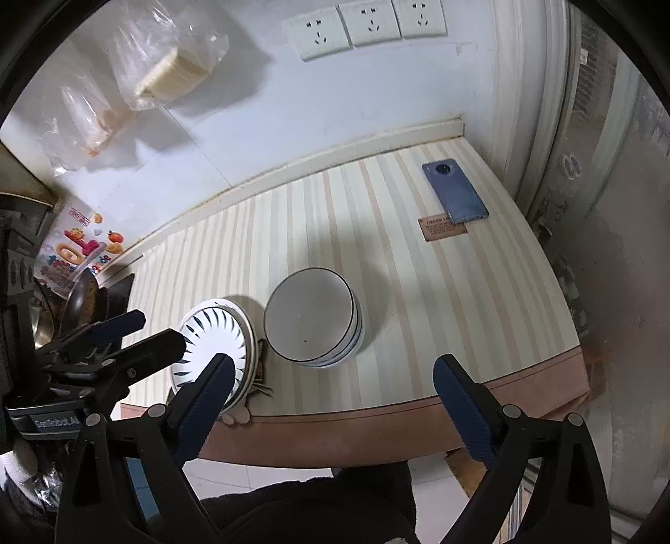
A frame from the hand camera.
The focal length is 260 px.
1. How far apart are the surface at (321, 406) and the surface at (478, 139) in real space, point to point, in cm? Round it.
59 cm
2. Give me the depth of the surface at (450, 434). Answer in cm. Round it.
26 cm
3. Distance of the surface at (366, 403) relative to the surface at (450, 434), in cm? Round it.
12 cm
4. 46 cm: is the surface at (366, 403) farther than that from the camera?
No
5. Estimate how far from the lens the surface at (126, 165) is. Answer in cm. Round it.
40 cm
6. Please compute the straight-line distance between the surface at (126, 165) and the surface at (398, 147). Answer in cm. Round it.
61 cm
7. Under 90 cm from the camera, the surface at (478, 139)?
Yes
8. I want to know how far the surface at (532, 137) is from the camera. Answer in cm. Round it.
30 cm
